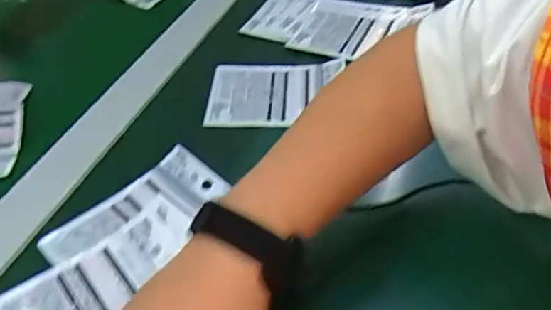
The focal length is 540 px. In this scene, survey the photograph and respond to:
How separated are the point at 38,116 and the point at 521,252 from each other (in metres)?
0.470

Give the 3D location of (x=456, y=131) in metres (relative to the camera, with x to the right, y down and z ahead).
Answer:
(0.113, -0.015, 0.338)

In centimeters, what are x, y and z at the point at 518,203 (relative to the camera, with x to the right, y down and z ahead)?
(16.6, 3.3, 36.8)

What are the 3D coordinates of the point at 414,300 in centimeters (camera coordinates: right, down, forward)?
(10.2, 10.6, 39.1)

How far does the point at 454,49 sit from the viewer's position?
1.075 ft

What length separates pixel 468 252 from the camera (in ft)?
1.272

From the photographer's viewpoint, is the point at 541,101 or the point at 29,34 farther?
the point at 29,34

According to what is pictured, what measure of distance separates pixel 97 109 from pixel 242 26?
0.201 metres

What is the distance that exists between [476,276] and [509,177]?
80mm

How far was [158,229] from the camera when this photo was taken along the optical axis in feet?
1.330

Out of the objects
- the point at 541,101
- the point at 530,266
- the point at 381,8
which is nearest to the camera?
the point at 541,101

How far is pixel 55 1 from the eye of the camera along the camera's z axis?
77.1 centimetres

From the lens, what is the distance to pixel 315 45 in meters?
0.602

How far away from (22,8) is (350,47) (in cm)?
51.2

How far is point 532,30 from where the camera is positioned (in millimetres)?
291

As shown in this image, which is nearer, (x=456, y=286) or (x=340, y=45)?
(x=456, y=286)

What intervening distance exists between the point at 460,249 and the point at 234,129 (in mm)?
230

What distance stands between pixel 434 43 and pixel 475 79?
0.036 metres

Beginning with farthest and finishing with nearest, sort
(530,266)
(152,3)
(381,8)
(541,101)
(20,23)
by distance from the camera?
(20,23)
(152,3)
(381,8)
(530,266)
(541,101)

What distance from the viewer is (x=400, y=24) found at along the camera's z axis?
62.8 cm

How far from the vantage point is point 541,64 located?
291mm

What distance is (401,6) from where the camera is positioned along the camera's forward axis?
0.647 meters

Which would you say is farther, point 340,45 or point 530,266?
point 340,45
